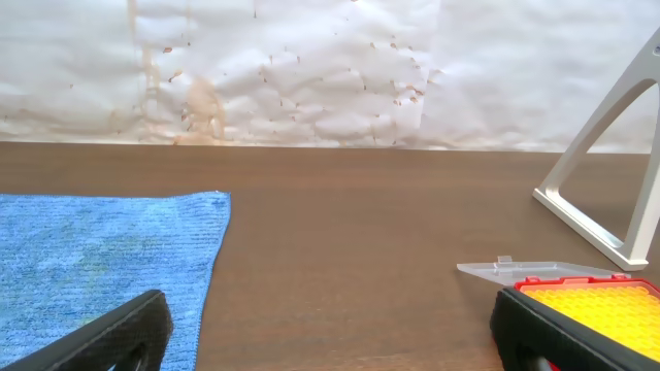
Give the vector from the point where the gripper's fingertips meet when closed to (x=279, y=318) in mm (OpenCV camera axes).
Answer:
(-37, 78, 191)

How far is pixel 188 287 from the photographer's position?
0.999ft

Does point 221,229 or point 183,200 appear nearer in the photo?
point 221,229

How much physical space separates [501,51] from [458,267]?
42.4 cm

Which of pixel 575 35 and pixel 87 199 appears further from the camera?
pixel 575 35

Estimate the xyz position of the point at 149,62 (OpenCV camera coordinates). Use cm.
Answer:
(-27.3, -19.6, 52.3)

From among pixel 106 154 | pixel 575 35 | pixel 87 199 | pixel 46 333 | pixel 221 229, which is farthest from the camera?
pixel 575 35

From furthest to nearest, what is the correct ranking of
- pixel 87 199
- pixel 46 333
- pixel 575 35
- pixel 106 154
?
pixel 575 35, pixel 106 154, pixel 87 199, pixel 46 333

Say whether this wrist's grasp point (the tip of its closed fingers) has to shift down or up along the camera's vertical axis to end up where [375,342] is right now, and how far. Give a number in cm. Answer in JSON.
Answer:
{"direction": "down", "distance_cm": 9.2}

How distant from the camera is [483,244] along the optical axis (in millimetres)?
398

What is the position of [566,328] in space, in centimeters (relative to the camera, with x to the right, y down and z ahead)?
(5.1, 3.0, 6.9)

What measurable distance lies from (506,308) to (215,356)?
0.769 ft

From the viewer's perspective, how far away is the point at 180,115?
0.567m

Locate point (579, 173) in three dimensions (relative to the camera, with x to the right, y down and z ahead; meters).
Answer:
(0.459, -0.024, 0.593)

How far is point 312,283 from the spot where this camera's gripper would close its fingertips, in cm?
23.7

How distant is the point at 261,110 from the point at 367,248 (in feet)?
1.067

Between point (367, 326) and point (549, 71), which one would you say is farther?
point (549, 71)

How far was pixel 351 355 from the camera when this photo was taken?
0.863 feet

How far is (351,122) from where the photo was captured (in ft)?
1.986

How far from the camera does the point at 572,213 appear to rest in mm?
447

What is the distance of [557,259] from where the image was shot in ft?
1.261

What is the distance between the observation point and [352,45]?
547 millimetres

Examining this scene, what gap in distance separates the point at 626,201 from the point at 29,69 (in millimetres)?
945

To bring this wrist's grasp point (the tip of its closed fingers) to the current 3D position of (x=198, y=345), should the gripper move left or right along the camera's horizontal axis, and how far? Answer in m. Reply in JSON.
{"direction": "left", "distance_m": 0.098}

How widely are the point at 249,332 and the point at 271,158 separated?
33.8 centimetres

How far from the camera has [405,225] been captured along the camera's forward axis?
1.392 ft

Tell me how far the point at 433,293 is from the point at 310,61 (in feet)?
1.329
